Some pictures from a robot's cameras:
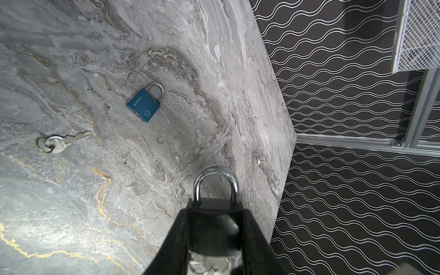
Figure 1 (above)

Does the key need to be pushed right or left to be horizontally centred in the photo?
right

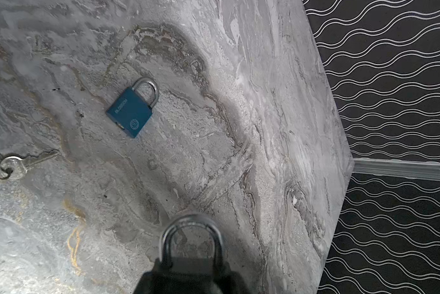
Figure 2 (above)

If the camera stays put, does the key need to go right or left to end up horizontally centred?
right

